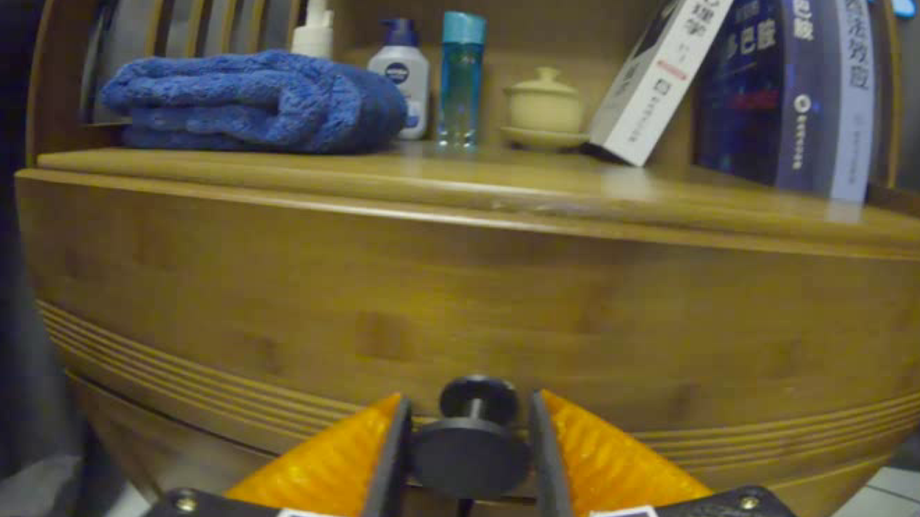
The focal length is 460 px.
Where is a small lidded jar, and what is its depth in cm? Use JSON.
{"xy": [544, 105], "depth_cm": 36.4}
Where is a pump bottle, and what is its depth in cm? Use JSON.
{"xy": [315, 21], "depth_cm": 39.0}
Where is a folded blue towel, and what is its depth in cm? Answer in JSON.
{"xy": [258, 102], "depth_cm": 20.1}
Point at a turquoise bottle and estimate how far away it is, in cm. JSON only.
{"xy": [462, 77], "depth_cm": 38.8}
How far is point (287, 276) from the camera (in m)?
0.141
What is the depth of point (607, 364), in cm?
13.9
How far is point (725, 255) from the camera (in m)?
0.131
